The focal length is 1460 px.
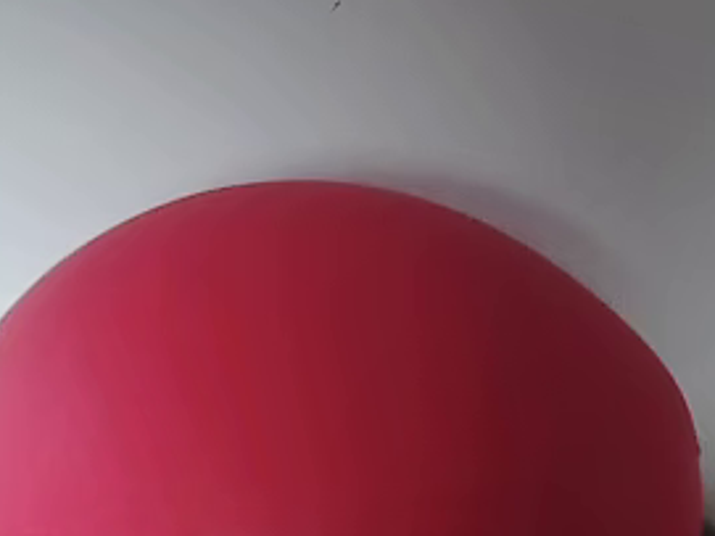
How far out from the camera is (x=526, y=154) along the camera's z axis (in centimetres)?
14.9

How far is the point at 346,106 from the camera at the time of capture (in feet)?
0.496

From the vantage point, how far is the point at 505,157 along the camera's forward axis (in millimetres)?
149

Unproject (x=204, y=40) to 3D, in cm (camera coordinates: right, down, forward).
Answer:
(-1.7, -2.4, 15.4)

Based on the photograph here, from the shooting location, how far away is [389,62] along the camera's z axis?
0.152 meters

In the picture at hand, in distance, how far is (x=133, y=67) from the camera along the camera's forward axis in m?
0.154

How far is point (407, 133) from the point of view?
0.150 meters

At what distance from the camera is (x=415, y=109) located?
151 mm

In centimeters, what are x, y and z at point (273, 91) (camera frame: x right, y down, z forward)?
(-0.9, -1.9, 15.2)

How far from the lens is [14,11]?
15.6 cm

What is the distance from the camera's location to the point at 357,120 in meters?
0.151
